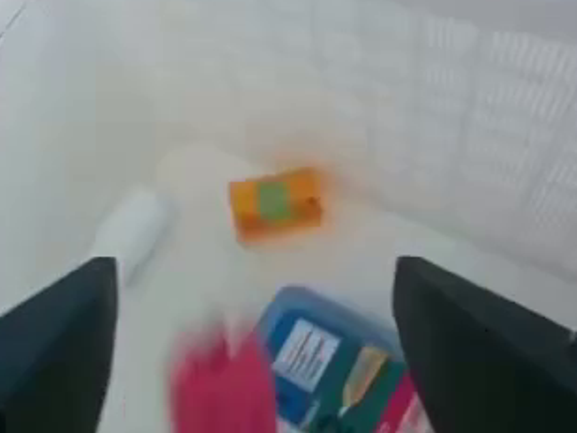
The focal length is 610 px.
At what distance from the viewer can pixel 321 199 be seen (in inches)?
16.96

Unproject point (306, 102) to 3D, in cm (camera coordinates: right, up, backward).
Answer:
(1.0, 6.9, -37.0)

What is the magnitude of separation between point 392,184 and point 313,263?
0.238 feet

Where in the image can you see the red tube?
(231, 426)

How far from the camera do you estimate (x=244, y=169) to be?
45.0 cm

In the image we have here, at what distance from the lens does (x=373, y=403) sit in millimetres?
327

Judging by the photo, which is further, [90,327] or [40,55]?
[40,55]

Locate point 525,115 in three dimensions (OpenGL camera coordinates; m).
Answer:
(0.110, 0.048, -0.300)

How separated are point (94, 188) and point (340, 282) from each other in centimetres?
17.9

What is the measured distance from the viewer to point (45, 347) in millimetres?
68

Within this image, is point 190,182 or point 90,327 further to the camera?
point 190,182

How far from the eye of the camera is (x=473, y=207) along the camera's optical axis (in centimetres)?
38.1

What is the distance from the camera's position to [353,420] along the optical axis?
1.066 feet

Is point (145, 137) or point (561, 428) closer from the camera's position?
point (561, 428)

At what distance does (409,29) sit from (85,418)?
0.812 ft

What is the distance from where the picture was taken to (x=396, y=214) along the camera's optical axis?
418mm

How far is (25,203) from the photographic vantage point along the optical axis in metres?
0.362

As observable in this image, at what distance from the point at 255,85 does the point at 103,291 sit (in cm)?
30.2
